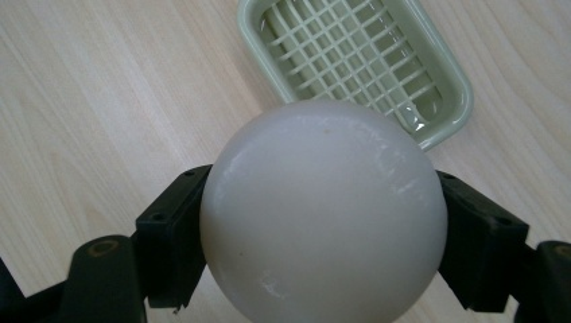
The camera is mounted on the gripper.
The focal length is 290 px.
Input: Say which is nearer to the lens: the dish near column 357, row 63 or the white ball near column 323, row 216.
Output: white ball
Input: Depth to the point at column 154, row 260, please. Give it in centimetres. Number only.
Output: 6.7
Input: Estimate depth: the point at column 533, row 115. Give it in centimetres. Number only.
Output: 17.8
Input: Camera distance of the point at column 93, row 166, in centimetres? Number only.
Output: 19.1
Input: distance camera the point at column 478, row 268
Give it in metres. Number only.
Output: 0.068
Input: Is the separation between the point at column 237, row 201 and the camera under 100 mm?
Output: Yes.
